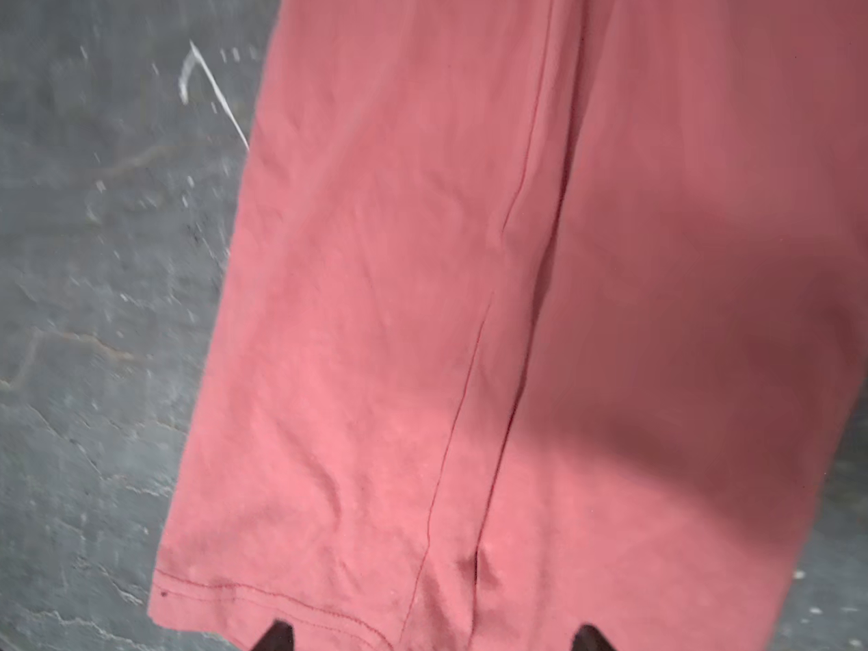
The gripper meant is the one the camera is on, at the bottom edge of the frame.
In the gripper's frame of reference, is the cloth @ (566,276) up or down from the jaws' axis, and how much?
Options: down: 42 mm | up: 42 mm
up: 42 mm
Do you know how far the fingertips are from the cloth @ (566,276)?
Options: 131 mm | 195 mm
131 mm
